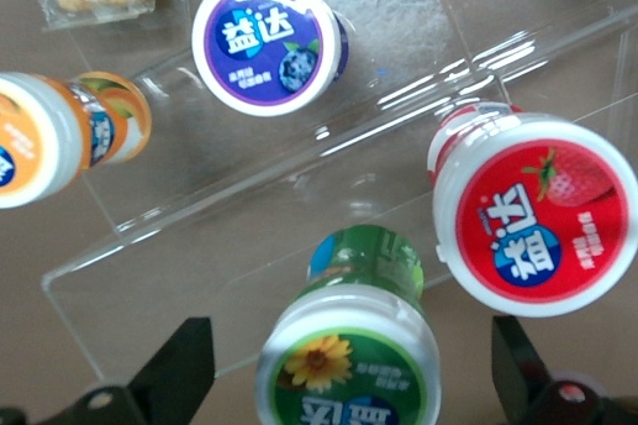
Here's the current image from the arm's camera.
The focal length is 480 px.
Aligning the TCP with the lid at (x=267, y=46) requires a shift to the left.
The remaining forward travel before the fingers are even with the lid at (x=267, y=46) is 0.04 m.
